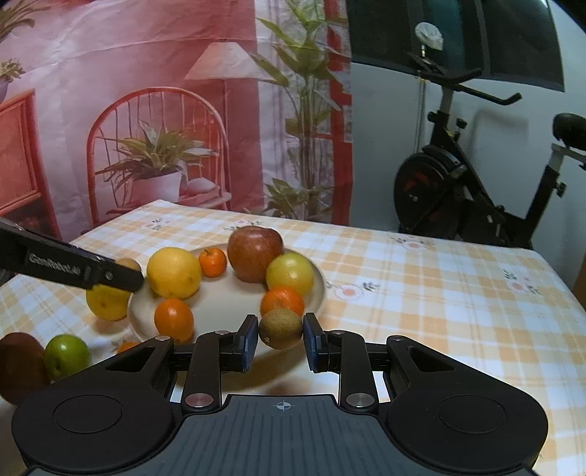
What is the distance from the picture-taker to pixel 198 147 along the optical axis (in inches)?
27.73

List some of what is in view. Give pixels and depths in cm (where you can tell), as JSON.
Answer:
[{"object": "brown fruit", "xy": [281, 328], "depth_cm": 13.4}, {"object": "kiwi", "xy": [19, 366]}]

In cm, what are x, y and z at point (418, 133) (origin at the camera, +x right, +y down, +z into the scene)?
(82.1, -72.9, 136.3)

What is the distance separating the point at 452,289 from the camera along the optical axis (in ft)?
0.89

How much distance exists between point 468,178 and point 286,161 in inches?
30.62

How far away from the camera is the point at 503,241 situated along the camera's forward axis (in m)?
0.78

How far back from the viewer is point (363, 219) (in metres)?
1.54

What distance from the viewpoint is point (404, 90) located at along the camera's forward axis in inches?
48.93

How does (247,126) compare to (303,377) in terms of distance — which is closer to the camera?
(303,377)

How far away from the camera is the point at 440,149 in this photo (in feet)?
3.36

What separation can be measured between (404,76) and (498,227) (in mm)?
1028

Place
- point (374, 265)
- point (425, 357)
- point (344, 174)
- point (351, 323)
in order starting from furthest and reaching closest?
point (344, 174) > point (374, 265) > point (351, 323) > point (425, 357)

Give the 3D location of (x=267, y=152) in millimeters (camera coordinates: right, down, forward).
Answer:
(-42, -329, 823)

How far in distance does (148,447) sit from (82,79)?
798mm

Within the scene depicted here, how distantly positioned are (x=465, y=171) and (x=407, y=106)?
62.4cm

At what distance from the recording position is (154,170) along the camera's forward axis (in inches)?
26.15

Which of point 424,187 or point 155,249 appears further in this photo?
point 424,187

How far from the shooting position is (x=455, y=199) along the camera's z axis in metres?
1.00
